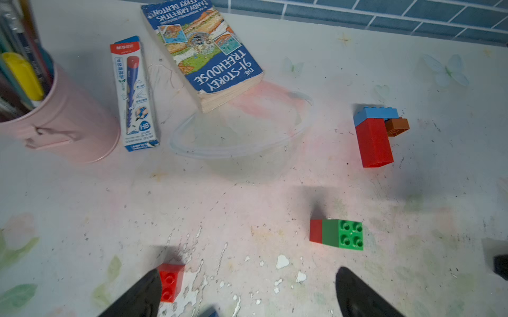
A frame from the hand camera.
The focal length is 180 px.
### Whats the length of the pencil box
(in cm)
19.3

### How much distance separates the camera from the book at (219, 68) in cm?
30.6

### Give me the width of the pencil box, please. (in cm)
4.9

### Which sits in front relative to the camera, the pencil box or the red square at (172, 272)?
red square

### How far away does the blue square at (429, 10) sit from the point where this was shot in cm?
40.8

